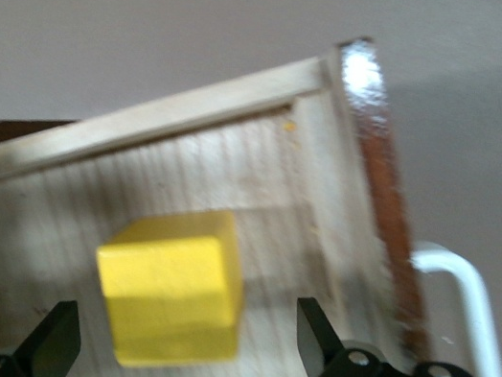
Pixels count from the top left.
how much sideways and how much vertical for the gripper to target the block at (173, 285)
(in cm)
That's 0.4 centimetres to the left and 2.2 centimetres up.
